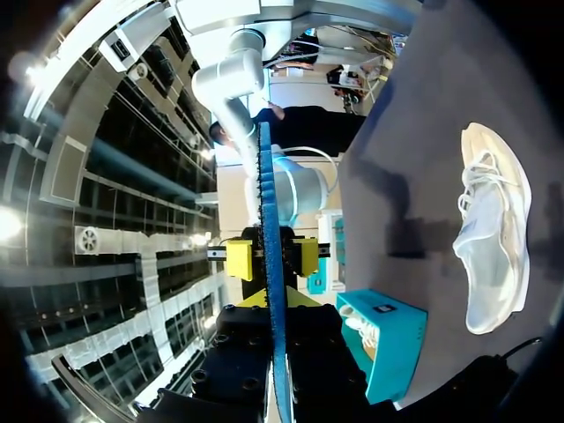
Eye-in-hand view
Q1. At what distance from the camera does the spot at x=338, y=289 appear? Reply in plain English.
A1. The z-distance from the camera to the spot at x=338, y=289 is 166 centimetres.

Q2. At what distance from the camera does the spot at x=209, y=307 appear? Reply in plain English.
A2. The z-distance from the camera to the spot at x=209, y=307 is 625 centimetres.

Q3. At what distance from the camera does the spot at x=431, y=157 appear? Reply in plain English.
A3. The z-distance from the camera to the spot at x=431, y=157 is 29 centimetres.

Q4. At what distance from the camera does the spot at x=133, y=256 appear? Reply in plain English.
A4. The z-distance from the camera to the spot at x=133, y=256 is 358 centimetres.

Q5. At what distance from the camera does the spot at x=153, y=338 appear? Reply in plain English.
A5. The z-distance from the camera to the spot at x=153, y=338 is 333 centimetres.

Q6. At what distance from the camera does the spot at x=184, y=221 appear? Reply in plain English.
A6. The z-distance from the camera to the spot at x=184, y=221 is 574 centimetres.

